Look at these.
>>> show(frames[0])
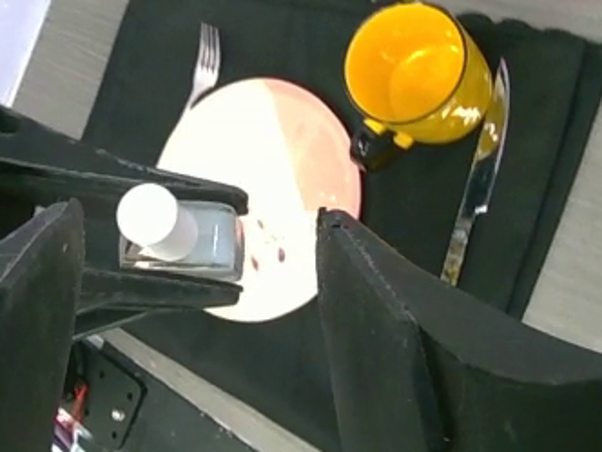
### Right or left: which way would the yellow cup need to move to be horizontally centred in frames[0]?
Left.

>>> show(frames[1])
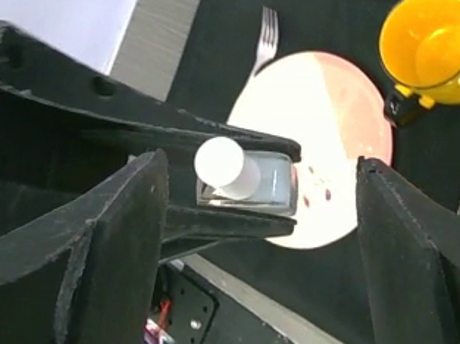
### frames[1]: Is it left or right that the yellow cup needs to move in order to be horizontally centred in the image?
Left.

